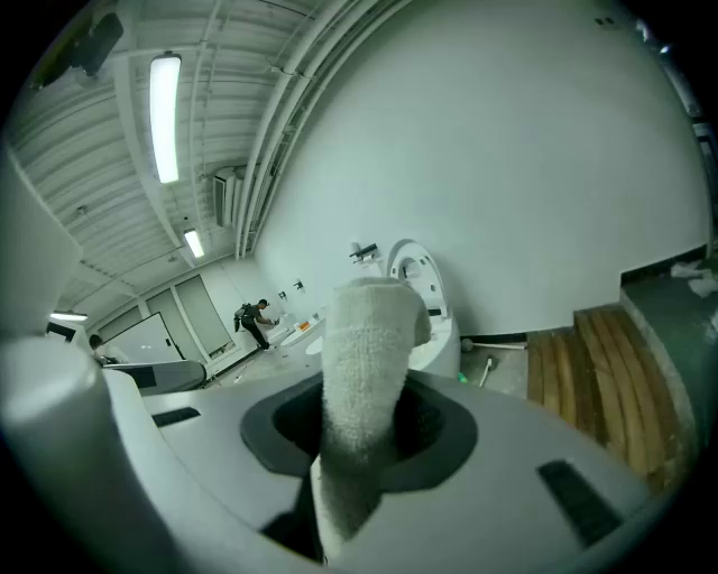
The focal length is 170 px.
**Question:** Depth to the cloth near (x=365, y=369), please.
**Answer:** About 6.8 centimetres.

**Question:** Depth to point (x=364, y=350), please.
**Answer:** About 6.9 centimetres.

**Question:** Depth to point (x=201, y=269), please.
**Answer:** About 347.2 centimetres.

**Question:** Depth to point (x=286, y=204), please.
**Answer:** About 216.2 centimetres.

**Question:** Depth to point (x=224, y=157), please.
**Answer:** About 141.9 centimetres.

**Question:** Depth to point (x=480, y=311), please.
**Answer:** About 107.7 centimetres.

